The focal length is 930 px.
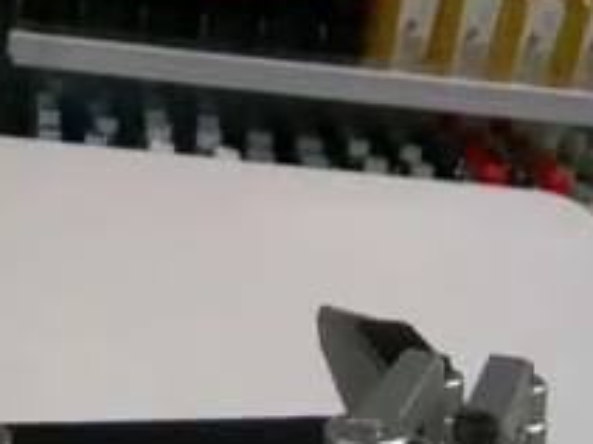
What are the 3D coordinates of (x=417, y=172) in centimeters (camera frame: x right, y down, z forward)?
(15.2, -6.7, 127.9)

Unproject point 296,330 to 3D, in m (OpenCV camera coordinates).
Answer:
(-0.002, 0.052, 0.467)

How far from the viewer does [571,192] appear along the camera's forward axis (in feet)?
4.280

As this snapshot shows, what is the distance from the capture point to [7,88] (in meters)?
1.055

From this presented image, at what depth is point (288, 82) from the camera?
1.113 m

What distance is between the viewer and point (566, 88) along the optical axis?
3.956 feet

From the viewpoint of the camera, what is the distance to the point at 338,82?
112.4cm

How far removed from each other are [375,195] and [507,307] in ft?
0.442

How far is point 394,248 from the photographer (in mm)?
566

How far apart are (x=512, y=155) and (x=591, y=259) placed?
733mm

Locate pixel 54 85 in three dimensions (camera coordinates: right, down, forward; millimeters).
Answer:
(-339, -191, 1268)

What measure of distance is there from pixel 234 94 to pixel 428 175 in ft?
0.957

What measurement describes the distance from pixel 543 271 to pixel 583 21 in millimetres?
676

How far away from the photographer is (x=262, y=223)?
56.1 centimetres

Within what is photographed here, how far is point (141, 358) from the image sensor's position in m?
0.417

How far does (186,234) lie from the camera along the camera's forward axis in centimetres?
53.0

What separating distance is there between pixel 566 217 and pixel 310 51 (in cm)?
54.9
